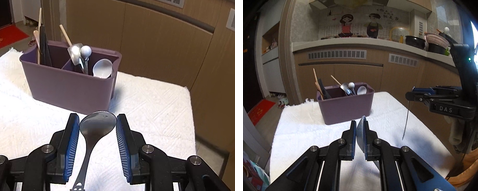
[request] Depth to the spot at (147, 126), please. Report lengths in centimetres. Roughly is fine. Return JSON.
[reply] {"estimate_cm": 32}
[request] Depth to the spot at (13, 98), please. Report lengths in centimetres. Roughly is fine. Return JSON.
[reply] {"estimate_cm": 32}
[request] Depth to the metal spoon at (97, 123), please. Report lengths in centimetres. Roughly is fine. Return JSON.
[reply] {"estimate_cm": 13}
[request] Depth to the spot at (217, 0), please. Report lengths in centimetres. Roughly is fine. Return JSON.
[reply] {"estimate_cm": 44}
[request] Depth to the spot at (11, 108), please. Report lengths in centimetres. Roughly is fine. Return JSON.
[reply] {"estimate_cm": 30}
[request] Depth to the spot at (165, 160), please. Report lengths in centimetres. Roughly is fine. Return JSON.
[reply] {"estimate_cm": 7}
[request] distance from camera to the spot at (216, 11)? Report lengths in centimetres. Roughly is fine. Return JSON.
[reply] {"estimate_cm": 47}
